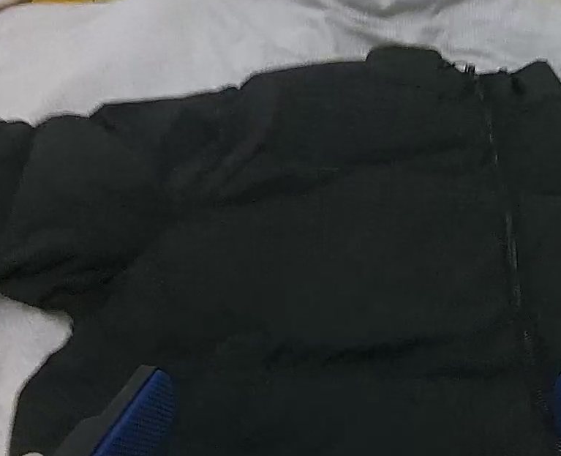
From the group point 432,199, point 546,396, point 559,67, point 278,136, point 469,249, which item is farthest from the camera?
point 559,67

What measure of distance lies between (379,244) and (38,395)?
217 mm

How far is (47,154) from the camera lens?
12.34 inches

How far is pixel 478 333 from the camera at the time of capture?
0.22m

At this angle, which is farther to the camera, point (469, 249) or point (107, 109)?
point (107, 109)

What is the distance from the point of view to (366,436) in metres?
0.19

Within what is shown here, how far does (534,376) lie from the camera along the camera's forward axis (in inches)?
7.89

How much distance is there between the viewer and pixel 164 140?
0.33m

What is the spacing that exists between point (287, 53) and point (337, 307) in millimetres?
337

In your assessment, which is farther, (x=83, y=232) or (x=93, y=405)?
(x=83, y=232)

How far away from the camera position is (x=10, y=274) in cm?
26.7

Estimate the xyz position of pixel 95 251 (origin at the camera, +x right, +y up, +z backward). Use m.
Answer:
(-0.116, -0.014, -0.265)

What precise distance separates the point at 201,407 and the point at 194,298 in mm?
63

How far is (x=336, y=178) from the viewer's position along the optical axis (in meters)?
0.31

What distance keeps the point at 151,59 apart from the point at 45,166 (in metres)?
0.23

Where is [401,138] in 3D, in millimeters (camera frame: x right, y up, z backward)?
(91, 69, -331)

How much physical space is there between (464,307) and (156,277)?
0.18m

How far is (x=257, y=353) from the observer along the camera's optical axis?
0.736ft

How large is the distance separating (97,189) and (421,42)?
431 mm

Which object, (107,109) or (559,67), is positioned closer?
(107,109)

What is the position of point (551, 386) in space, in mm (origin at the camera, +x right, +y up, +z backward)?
(138, -84, -194)

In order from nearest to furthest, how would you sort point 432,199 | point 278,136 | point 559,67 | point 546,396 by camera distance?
point 546,396 < point 432,199 < point 278,136 < point 559,67

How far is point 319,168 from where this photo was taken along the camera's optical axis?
31.4 cm
